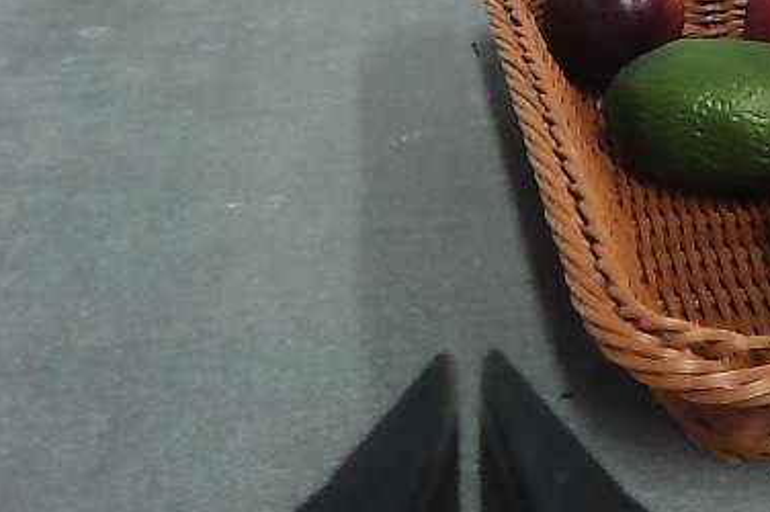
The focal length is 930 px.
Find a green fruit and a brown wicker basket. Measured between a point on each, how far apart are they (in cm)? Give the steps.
Green fruit: at (703, 113), depth ≈ 31.8 cm
Brown wicker basket: at (674, 277), depth ≈ 30.6 cm
Difference across the image ≈ 5.6 cm
Depth difference = 31.8 − 30.6 = 1.2 cm
Straight-line distance = √(difference across the image² + depth difference²) = √(5.6² + 1.2²) = 5.7 cm
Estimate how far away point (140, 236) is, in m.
0.35
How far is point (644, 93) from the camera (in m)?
0.33
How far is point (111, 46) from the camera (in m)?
0.50
